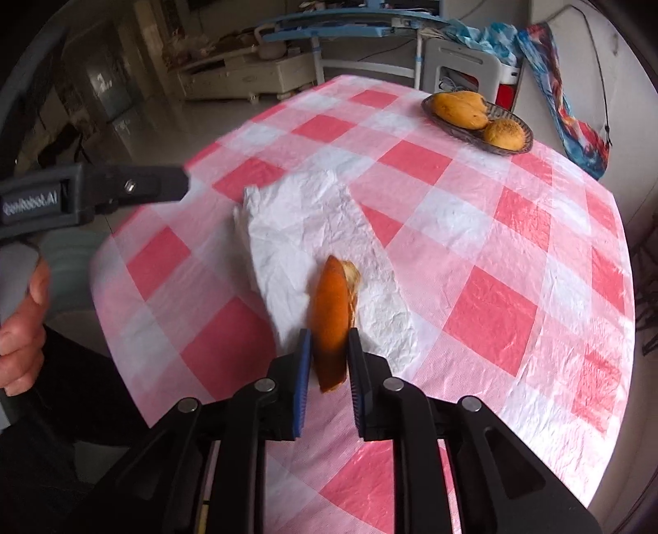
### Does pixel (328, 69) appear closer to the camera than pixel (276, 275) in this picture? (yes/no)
No

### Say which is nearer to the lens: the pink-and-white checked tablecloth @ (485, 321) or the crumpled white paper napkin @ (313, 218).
The pink-and-white checked tablecloth

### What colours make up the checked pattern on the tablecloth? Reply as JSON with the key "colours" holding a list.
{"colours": ["pink", "white"]}

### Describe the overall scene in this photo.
A gripper's two dark jaws reach over a round table with a checked cloth, closing around an orange, elongated item near a crumpled white napkin. A dish of yellow-orange fruit sits at the far side of the table. A hand holding a dark device is visible at the left, with furniture and clutter in the background.

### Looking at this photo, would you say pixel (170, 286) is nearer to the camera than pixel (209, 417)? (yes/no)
No

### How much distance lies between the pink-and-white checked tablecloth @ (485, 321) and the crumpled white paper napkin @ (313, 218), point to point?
Around 13.5cm

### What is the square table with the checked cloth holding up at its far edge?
The table is round, not square; it holds a dish of fruit there.

